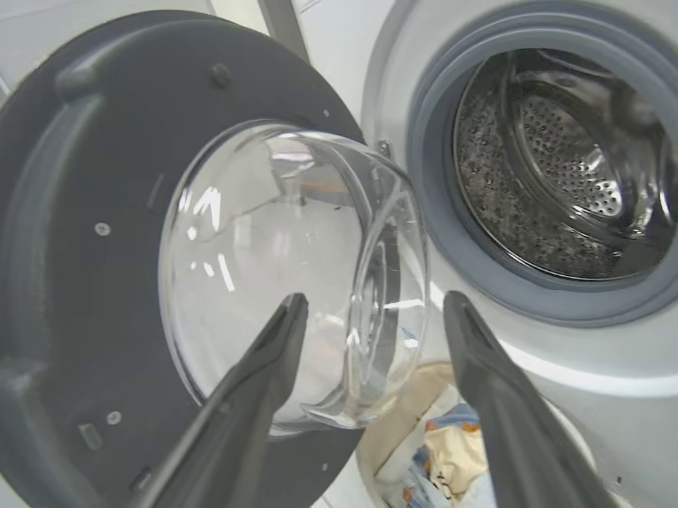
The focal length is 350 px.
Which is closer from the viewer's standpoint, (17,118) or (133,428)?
(17,118)

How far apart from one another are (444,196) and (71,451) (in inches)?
18.33

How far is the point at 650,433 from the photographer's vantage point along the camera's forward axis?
1.112 feet

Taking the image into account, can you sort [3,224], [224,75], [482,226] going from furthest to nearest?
[482,226], [224,75], [3,224]

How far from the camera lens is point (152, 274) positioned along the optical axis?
0.707ft

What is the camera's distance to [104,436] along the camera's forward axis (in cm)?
18.9

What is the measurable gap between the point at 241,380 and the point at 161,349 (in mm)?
167

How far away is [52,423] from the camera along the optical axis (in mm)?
172

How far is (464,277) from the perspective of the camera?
495 mm

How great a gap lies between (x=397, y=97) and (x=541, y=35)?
0.627 ft

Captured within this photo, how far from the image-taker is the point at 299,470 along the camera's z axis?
34.1cm

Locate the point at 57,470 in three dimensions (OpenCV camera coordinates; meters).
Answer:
(-0.134, 0.104, 0.173)

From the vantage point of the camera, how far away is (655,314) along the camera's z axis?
0.983 feet

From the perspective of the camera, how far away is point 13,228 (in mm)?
175

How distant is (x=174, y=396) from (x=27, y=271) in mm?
104

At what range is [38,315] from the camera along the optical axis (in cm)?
17.4

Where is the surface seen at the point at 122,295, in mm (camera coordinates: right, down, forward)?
(-118, 23, 202)

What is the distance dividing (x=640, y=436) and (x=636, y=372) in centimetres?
8.1

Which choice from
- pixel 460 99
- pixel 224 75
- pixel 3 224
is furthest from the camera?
pixel 460 99

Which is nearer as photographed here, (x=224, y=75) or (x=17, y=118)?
(x=17, y=118)

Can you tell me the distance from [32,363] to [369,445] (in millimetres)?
444

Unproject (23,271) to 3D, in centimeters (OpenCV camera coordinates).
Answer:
(-14.8, 0.8, 17.3)

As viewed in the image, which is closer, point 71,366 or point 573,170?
point 71,366
